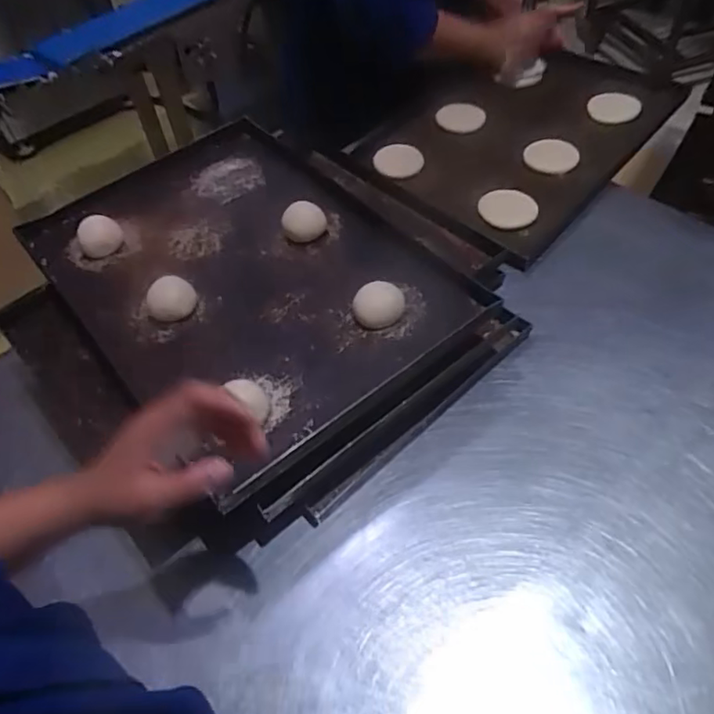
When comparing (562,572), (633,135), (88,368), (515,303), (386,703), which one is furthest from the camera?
(633,135)

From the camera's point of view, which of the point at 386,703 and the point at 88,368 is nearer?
the point at 386,703

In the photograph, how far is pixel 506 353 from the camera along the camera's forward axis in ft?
2.583

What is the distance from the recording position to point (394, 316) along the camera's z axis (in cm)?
68.4

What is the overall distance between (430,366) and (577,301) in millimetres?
331

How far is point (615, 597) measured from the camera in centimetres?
57.6

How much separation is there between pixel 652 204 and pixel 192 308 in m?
0.757

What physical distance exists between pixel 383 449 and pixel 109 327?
0.366m

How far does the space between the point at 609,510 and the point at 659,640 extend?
13.4cm

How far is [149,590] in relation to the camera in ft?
2.043

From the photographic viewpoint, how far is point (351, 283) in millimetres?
726

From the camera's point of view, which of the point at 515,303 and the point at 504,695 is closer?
the point at 504,695

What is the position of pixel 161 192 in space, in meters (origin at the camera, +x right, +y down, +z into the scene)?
(-0.294, -0.247, 0.903)

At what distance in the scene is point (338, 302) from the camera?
0.713 metres

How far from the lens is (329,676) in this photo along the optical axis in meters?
0.544

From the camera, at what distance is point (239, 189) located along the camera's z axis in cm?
88.6

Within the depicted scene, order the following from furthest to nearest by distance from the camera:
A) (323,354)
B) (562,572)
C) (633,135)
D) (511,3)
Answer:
(511,3)
(633,135)
(323,354)
(562,572)

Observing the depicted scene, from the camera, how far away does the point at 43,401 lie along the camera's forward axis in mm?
777

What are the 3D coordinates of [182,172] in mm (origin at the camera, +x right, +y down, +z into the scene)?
(-266, -280, 916)

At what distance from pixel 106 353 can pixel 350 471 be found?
1.099ft

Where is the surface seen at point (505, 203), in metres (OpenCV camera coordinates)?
(0.241, -0.249, 0.975)

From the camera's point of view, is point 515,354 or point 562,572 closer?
point 562,572

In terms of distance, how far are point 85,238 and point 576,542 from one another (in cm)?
72.4
